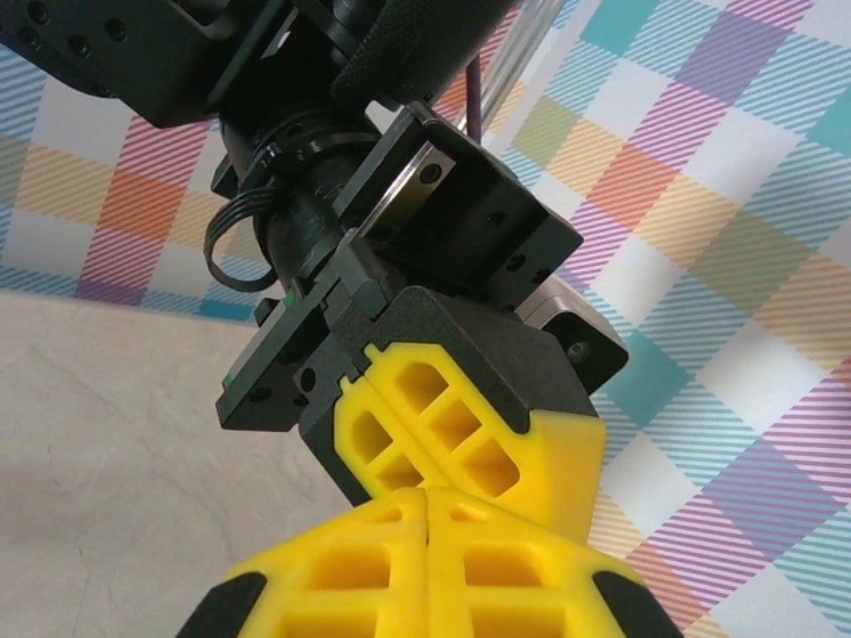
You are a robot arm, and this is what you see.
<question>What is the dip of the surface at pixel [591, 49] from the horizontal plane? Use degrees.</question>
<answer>89</answer>
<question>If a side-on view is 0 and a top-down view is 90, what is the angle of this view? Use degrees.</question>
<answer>22</answer>
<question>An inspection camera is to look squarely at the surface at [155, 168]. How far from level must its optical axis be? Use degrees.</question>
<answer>0</answer>
